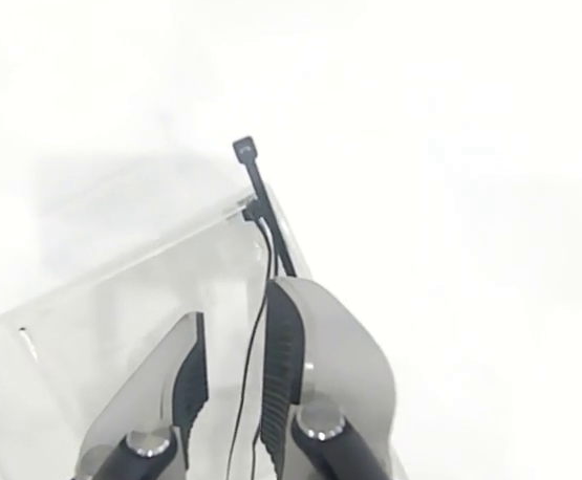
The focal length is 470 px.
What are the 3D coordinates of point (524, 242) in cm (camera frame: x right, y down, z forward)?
(7.3, 0.3, 16.0)

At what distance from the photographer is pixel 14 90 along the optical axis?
140mm

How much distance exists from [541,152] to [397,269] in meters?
0.06

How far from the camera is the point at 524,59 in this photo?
0.519 feet

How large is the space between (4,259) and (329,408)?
117mm

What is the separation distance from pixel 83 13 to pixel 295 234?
9.1 centimetres

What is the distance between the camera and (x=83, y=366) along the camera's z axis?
0.14 metres

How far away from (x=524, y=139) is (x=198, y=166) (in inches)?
3.93

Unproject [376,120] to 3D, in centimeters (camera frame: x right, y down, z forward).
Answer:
(2.5, -3.4, 15.4)

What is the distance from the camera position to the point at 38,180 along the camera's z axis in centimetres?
14.1

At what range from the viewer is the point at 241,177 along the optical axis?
14.9 centimetres

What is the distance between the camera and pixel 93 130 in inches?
5.63

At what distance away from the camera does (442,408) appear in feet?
0.52

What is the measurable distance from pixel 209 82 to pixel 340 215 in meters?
0.06

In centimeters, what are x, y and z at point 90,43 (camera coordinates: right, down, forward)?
(-6.1, -5.7, 14.3)

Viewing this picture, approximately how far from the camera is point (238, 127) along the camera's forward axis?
0.15 meters

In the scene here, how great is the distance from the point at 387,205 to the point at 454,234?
0.02 metres

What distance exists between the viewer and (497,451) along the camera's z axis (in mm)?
162
